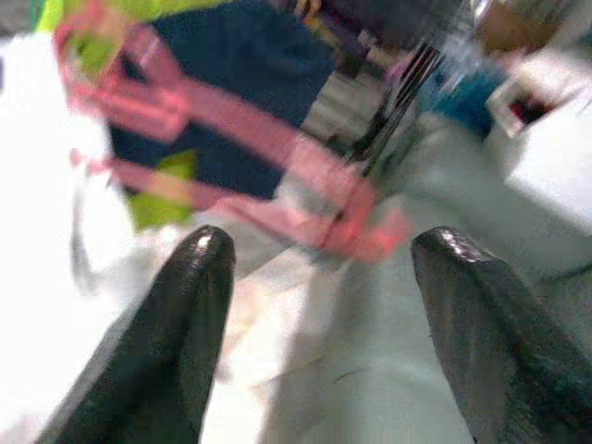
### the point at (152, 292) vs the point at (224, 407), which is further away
the point at (224, 407)

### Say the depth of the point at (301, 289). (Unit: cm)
about 118.1 centimetres

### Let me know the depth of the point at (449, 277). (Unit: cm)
about 8.1 centimetres

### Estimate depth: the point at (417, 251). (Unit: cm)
about 10.1 centimetres

